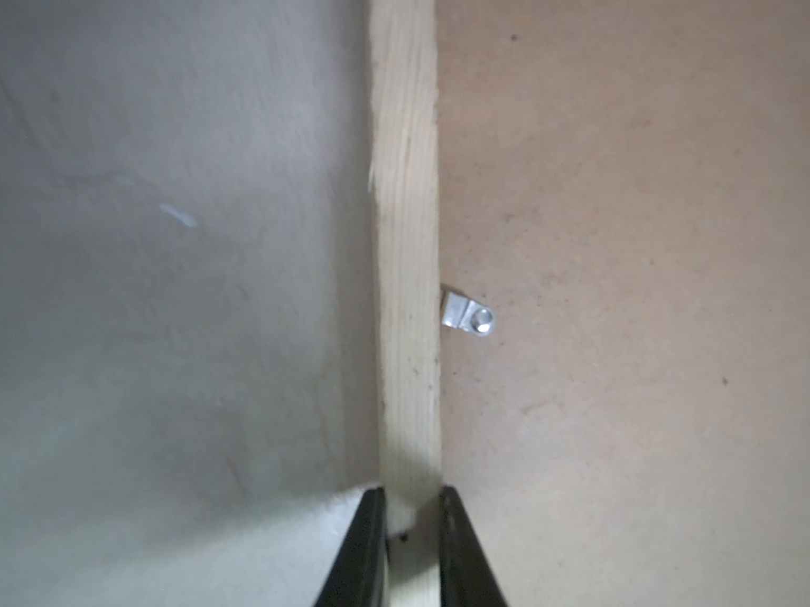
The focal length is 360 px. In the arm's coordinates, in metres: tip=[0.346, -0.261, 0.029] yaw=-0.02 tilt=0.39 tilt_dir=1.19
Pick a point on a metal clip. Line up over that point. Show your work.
Metal clip: at (467, 318)
Where the gripper would land: (409, 511)
Offset right in the image ≈ 0.018 m
Offset up in the image ≈ 0.046 m
Image right, in the arm's axes = (cos(yaw), sin(yaw)) = (cos(-0.02), sin(-0.02)) = (1.000, -0.020)
Image up, in the arm's axes = (-sin(yaw), cos(yaw)) = (0.020, 1.000)
Move = offset right × image right + offset up × image up = 0.018 × (1.000, -0.020) + 0.046 × (0.020, 1.000) = (0.019, 0.046) m
Goal = tip + move = (0.346, -0.261) + (0.019, 0.046) = (0.365, -0.215) m
Distance to move = √(0.019² + 0.046²) = 0.050 m
Lined up before moving (within 0.02 m)? 0.050 ≥ 0.02, so no
